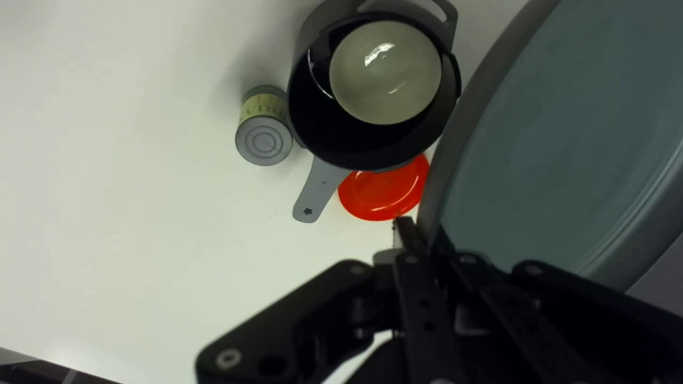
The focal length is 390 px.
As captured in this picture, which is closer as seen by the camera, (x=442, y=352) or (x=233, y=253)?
(x=442, y=352)

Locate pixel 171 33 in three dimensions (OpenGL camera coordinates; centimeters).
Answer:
(-13.2, 12.2, -30.0)

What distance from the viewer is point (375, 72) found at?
12.09 inches

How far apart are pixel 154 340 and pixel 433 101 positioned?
47.4 centimetres

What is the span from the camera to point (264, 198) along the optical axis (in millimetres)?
404

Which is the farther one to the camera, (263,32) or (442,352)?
(263,32)

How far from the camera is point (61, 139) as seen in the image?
341mm

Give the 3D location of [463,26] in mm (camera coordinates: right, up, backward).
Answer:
(99, 137, -323)

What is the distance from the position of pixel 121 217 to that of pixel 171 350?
243mm

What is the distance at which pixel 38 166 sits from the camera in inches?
13.91

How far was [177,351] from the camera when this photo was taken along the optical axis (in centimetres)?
54.8

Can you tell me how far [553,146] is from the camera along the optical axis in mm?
184

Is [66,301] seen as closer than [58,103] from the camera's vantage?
No

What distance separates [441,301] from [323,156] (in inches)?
7.88

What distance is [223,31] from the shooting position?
30.4 centimetres

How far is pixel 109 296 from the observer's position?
464 mm

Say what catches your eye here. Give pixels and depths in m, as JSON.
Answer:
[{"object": "black pot", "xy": [347, 136], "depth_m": 0.316}, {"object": "dark grey-green plate", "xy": [565, 133], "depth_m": 0.181}, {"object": "white bowl", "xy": [384, 74], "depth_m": 0.309}, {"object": "red dish", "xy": [382, 194], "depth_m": 0.399}, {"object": "can", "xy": [264, 133], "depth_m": 0.291}]

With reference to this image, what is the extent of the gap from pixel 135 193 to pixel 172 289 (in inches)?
5.67
